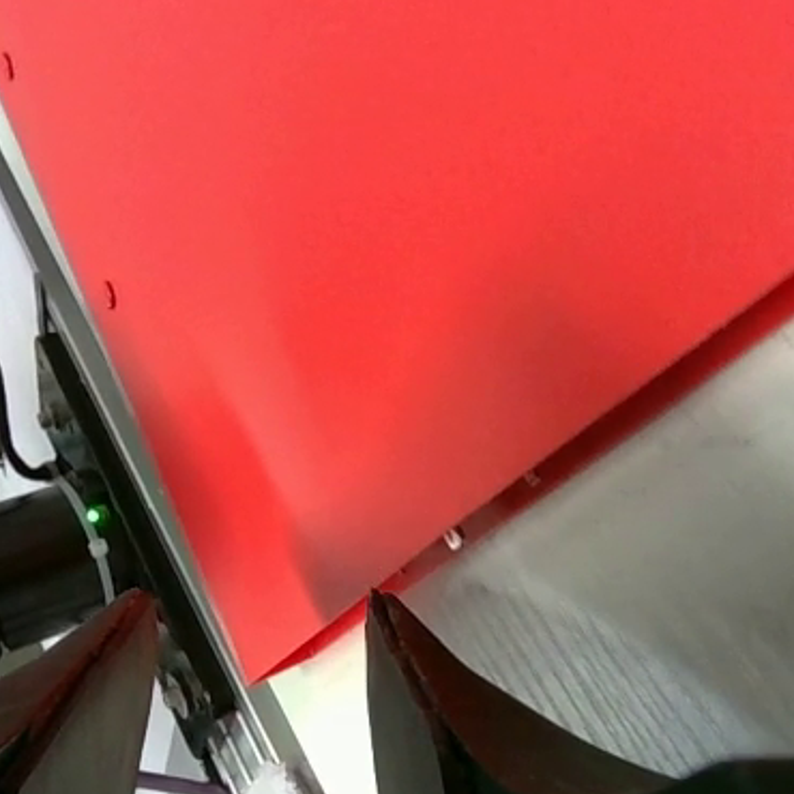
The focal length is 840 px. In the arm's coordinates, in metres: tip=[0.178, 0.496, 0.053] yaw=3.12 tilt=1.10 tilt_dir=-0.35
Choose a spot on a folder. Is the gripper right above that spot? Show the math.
Folder: pixel (471, 247)
Where the gripper would land: (362, 576)
Gap right in the picture ~ 0.018 m
Gap up in the picture ~ 0.065 m
Picture right, in the arm's axes = (cos(yaw), sin(yaw)) = (cos(3.12), sin(3.12)) = (-1.000, 0.022)
Picture up, in the arm's axes = (-sin(yaw), cos(yaw)) = (-0.022, -1.000)
Move = gap right * picture right + gap up * picture up = 0.018 * (-1.000, 0.022) + 0.065 * (-0.022, -1.000) = (-0.019, -0.065) m
Target = tip + move = (0.178, 0.496) + (-0.019, -0.065) = (0.159, 0.431) m
Length of the move = sqrt((-0.019)**2 + (-0.065)**2) = 0.068 m
Lined up (within 0.02 m)? 0.068 >= 0.02, so no
